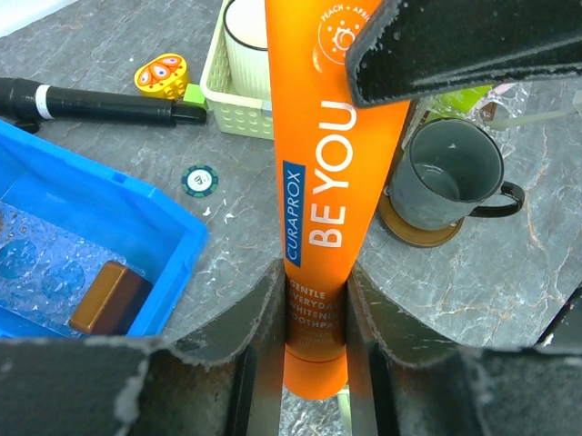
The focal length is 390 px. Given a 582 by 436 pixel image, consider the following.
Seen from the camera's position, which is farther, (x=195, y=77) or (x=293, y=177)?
(x=195, y=77)

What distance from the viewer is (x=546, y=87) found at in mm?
529

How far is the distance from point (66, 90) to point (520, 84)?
19.32 inches

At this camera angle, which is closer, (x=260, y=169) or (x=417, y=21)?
(x=417, y=21)

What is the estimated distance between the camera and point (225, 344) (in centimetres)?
7.4

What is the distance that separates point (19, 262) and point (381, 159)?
35.2 cm

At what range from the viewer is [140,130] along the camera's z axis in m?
0.47

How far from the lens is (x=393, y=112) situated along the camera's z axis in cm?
10.1

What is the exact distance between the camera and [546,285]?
426mm

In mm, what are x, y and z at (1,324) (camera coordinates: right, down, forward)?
(-208, 77, 299)

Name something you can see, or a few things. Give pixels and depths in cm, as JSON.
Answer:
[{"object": "dark-brown tray", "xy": [412, 234], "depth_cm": 41.3}, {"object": "pale green basket", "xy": [235, 104], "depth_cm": 39.6}, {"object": "black microphone", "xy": [75, 100], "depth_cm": 44.6}, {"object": "grey mug", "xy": [447, 172], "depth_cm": 42.5}, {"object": "poker chip", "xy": [200, 180], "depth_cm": 45.2}, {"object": "orange toothpaste tube", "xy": [321, 172], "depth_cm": 10.4}]

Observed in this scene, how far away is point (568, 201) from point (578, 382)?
0.55m

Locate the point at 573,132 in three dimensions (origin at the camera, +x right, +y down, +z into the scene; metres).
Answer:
(0.384, -0.117, 0.504)

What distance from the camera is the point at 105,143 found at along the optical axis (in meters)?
0.47

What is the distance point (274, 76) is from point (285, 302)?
68 mm

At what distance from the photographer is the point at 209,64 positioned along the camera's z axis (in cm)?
40.9

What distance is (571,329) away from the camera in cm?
40.9

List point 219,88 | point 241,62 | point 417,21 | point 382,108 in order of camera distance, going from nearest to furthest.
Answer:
1. point 417,21
2. point 382,108
3. point 241,62
4. point 219,88
